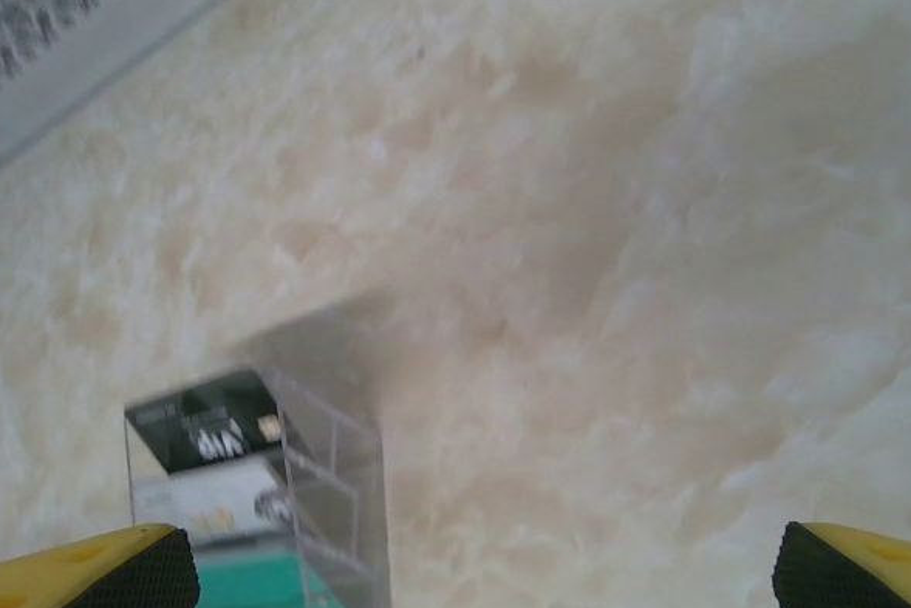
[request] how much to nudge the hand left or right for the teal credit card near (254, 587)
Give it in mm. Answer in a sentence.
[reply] The side-to-side move that centers the gripper on the teal credit card near (254, 587) is 96 mm to the left.
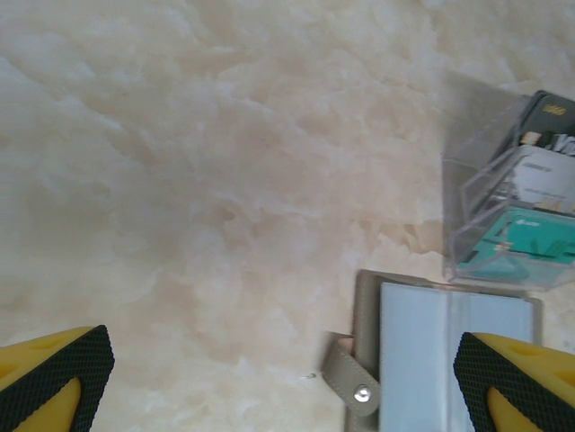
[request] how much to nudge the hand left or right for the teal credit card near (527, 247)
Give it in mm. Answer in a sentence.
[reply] The side-to-side move that centers the gripper on the teal credit card near (527, 247) is 163 mm to the right.
